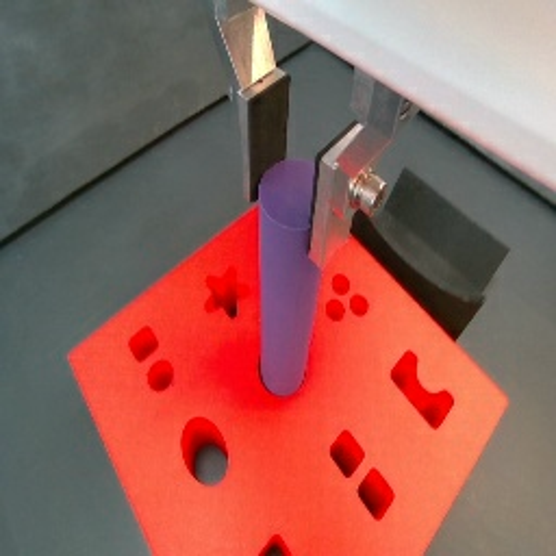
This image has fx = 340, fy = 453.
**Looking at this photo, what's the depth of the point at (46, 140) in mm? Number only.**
368

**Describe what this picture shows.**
A robot gripper holds a purple cylinder at a hole in a red board with variously shaped cutouts, with a black curved piece nearby on a dark grey surface.

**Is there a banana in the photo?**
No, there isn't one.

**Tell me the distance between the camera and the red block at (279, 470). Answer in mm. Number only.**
219

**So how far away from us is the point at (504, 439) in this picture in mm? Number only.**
278

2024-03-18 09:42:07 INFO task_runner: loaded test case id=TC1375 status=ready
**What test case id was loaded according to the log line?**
The loaded test case id was TC1375.

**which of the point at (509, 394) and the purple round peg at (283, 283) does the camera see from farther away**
point at (509, 394)

